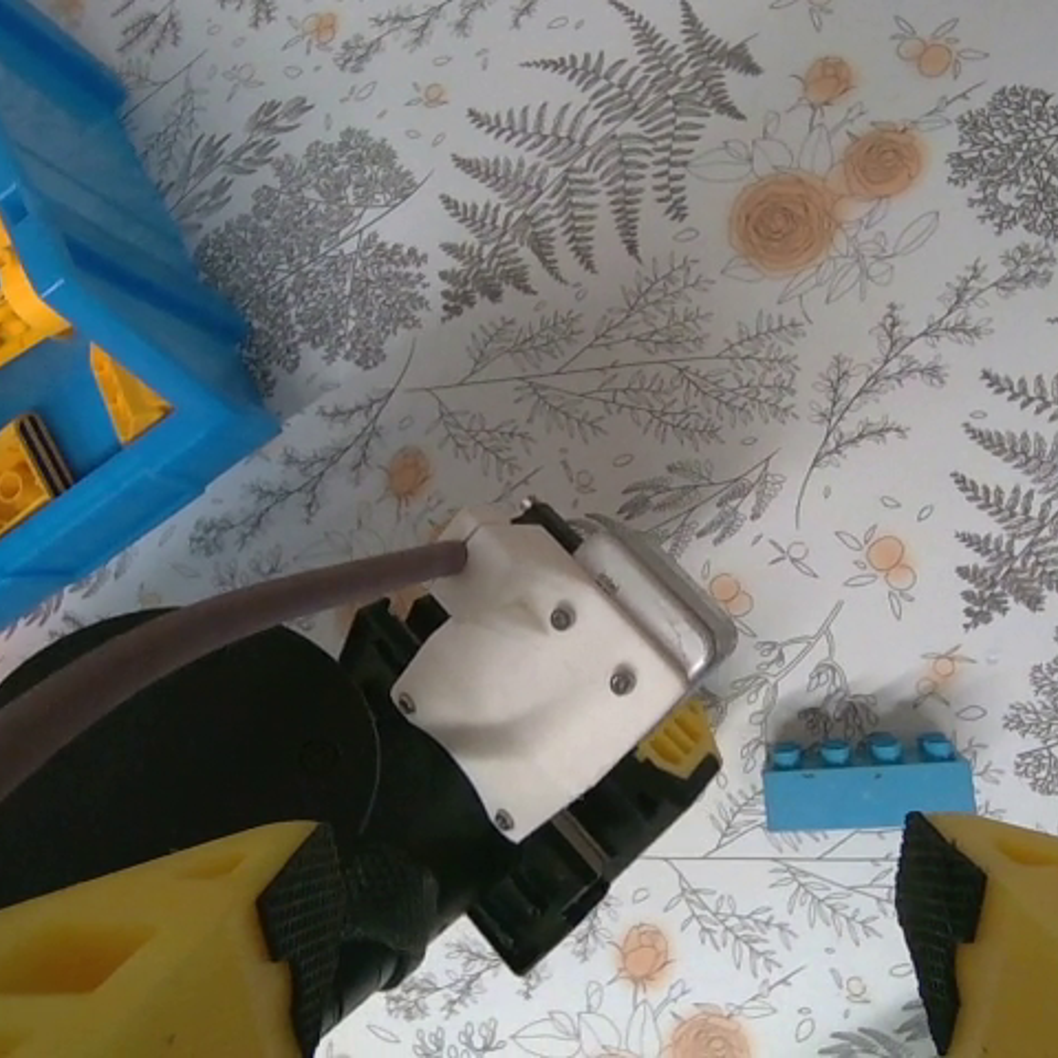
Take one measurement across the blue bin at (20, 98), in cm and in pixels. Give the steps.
Actual size ≈ 22.7 cm
Edge pixels: (87, 54), (87, 574)
Size in pixels = 574 - 54 = 520 px
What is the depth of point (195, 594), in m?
0.363
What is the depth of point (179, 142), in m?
0.387
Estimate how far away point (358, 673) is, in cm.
24.1
